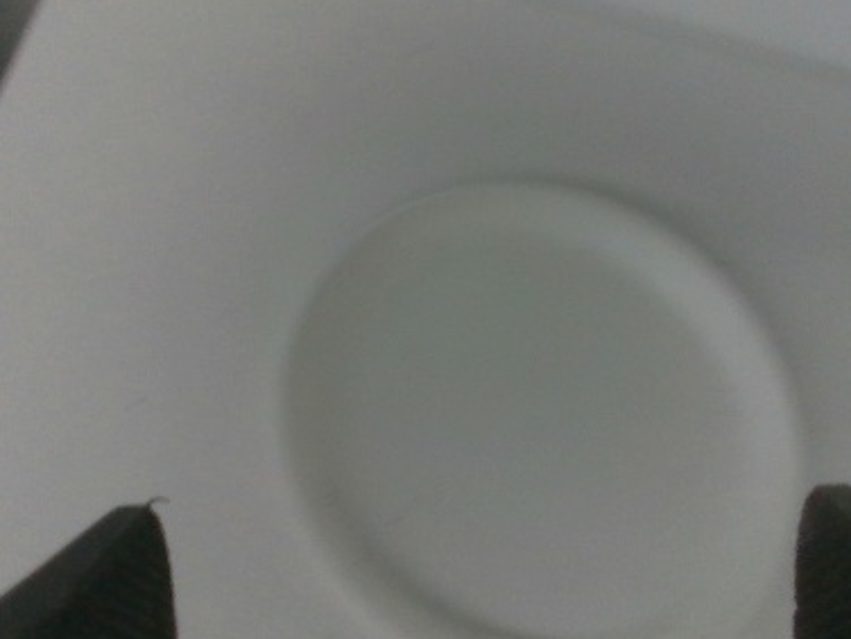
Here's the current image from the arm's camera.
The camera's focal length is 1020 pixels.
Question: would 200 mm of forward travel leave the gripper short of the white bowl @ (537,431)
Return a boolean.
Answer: true

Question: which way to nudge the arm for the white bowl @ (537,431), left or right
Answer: right

